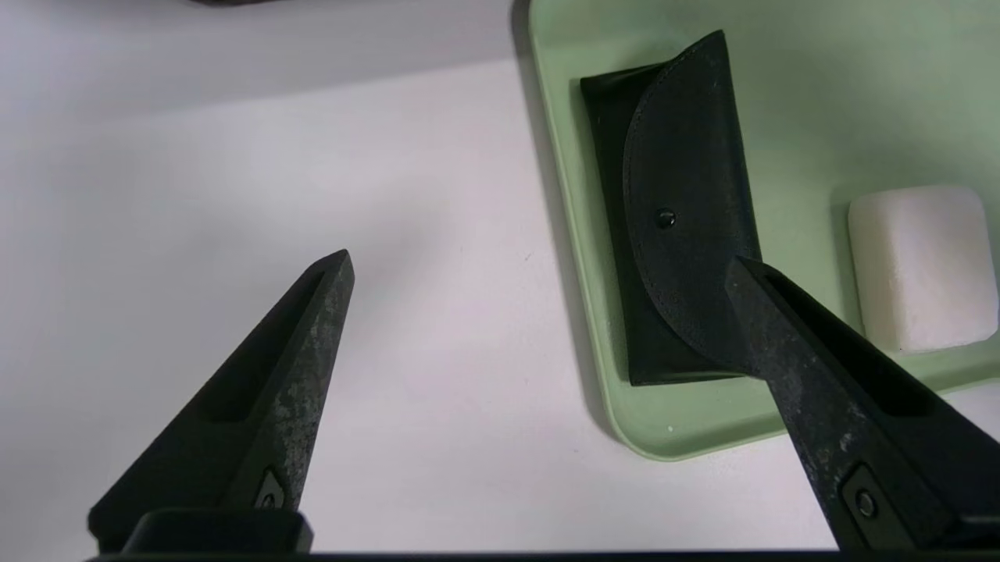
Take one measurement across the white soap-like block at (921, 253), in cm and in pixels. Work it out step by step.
True span ≈ 8.4 cm
Edge pixels: (911, 188), (937, 349)
Apparent span = sqrt((937 - 911)^2 + (349 - 188)^2) = 163 px
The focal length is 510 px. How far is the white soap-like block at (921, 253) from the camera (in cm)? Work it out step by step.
Distance = focal length * true span / apparent span = 510 * 8.4 / 163 = 26.3 cm
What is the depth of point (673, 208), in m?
0.239
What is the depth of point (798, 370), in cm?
9.4
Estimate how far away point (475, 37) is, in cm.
26.9
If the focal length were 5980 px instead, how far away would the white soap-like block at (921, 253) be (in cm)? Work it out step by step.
Distance = focal length * true span / apparent span = 5980 * 8.4 / 163 = 308.2 cm
